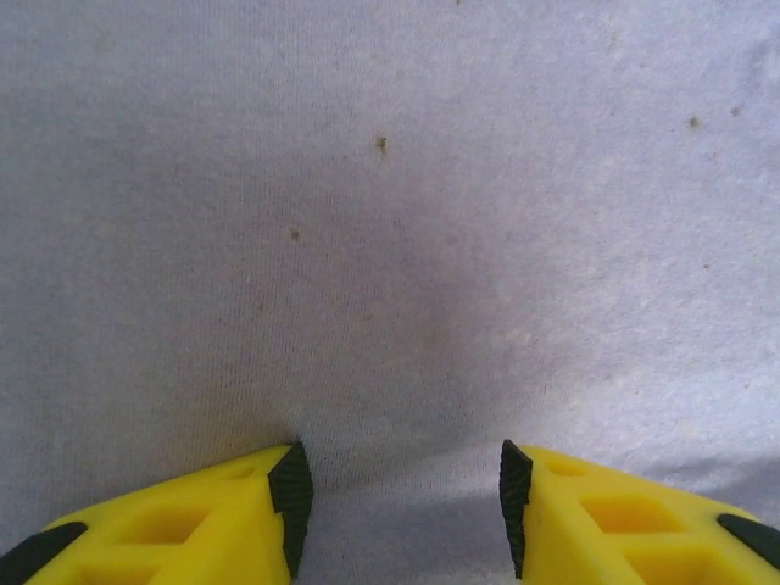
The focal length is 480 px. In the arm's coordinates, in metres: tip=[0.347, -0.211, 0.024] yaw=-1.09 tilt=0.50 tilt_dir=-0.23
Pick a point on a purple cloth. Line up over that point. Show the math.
Purple cloth: pixel (390, 219)
Spot straight below the gripper: (392, 462)
Gap right in the picture ≈ 0.001 m
Gap up in the picture ≈ 0.049 m
Picture right, in the arm's axes = (cos(yaw), sin(yaw)) = (cos(-1.09), sin(-1.09)) = (0.462, -0.887)
Picture up, in the arm's axes = (-sin(yaw), cos(yaw)) = (0.887, 0.462)
Move = gap right × picture right + gap up × picture up = 0.001 × (0.462, -0.887) + 0.049 × (0.887, 0.462) = (0.044, 0.022) m
Target = tip + move = (0.347, -0.211) + (0.044, 0.022) = (0.391, -0.189) m
Distance to move = √(0.044² + 0.022²) = 0.049 m
Lined up already (within 0.02 m)? 0.049 ≥ 0.02, so no
